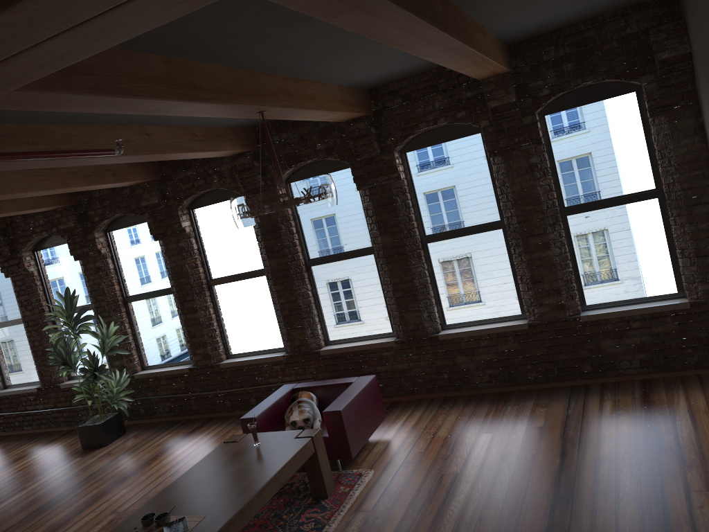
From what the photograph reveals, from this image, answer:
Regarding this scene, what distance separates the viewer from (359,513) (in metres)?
4.66

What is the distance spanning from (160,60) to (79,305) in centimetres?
644

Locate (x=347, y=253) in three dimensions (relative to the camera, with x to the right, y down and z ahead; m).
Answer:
(-0.08, 0.18, 7.04)

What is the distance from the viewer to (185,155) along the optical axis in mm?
6001

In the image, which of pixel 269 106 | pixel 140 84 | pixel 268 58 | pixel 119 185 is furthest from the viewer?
pixel 119 185

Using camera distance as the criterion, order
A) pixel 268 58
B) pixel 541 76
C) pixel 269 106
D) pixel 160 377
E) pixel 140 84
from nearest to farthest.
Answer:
pixel 140 84, pixel 268 58, pixel 269 106, pixel 541 76, pixel 160 377

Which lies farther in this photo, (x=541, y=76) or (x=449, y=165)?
(x=449, y=165)

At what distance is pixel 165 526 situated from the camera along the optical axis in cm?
397

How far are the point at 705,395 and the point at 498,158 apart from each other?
276 centimetres

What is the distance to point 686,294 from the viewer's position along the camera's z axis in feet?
18.6

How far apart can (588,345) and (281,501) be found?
324 cm

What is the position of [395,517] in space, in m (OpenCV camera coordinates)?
(0.30, 2.04, 4.49)

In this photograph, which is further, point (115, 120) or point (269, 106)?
point (115, 120)

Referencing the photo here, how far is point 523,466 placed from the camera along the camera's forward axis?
476cm

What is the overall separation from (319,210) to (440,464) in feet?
10.5

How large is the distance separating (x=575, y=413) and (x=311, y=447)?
238 centimetres

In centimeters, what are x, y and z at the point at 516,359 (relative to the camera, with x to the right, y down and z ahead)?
(167, 126, 630)

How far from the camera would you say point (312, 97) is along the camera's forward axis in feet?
17.0

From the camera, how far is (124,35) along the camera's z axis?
214 cm

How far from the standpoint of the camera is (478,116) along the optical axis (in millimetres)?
6029

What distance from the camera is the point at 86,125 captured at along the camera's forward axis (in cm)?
481

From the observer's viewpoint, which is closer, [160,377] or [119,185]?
[119,185]

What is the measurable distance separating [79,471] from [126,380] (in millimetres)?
1311
